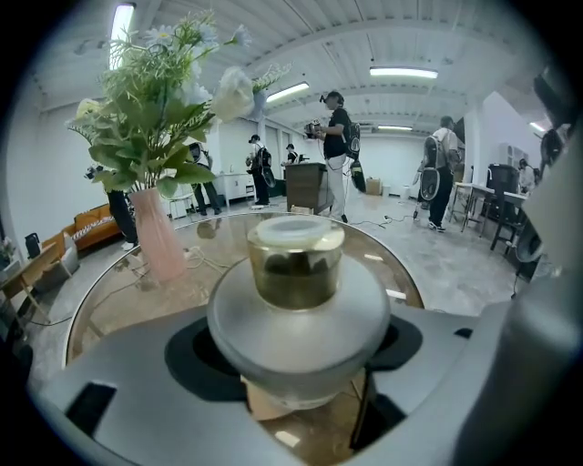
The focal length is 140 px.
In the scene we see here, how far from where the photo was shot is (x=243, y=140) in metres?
3.431

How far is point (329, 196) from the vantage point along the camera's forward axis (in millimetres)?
2016

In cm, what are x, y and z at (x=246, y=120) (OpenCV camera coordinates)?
(-138.2, -332.0, 330.8)

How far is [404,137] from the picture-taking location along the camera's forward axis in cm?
382.4

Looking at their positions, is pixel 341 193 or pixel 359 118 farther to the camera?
pixel 359 118

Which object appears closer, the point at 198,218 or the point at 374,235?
the point at 374,235

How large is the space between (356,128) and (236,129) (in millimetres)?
3416

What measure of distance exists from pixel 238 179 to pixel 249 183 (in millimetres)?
368

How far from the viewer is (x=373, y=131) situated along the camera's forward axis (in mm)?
4115

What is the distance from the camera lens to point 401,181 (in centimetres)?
455.8

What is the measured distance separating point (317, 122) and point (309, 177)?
0.658 metres

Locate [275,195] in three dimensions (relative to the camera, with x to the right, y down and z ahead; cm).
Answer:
(-54.2, -114.9, 417.3)

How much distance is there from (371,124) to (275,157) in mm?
3743

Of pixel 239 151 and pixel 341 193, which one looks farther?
pixel 239 151

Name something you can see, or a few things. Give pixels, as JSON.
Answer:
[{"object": "container", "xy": [295, 296]}]

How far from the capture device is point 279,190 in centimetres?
423.9

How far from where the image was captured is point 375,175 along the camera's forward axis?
4.974 m

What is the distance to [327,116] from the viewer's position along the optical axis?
3879 millimetres
